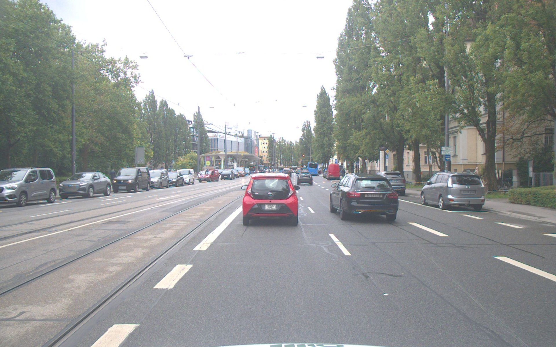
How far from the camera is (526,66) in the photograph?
1946 cm

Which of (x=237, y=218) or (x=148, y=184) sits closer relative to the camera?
(x=237, y=218)

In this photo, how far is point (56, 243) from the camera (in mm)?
9974

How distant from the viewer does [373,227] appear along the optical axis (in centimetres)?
1339

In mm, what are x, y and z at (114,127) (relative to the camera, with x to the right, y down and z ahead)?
(-23180, -5732, 64592)

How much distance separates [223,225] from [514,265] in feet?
25.5

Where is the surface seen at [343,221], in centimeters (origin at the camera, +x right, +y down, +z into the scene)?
(188, 152, 1449)

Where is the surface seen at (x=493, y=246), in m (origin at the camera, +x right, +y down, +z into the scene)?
(4.59, 1.56, 10.15)

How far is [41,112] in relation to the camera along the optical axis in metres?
43.7

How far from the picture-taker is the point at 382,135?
5329 centimetres

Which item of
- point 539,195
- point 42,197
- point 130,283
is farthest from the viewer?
point 42,197

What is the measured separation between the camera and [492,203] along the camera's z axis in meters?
22.6

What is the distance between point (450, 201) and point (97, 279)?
16290mm

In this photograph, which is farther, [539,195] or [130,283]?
[539,195]

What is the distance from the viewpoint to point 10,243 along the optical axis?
10.1m

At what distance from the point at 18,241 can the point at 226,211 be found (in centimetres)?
861

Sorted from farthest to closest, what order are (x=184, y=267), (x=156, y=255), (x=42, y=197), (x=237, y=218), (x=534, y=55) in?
(x=42, y=197) → (x=534, y=55) → (x=237, y=218) → (x=156, y=255) → (x=184, y=267)

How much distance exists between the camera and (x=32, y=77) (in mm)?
37052

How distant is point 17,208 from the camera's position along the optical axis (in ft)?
71.4

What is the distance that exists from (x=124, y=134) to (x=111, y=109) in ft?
24.5

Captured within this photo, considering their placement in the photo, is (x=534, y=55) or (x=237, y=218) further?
(x=534, y=55)

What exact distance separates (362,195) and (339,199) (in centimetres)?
67

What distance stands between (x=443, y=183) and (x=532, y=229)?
774 centimetres
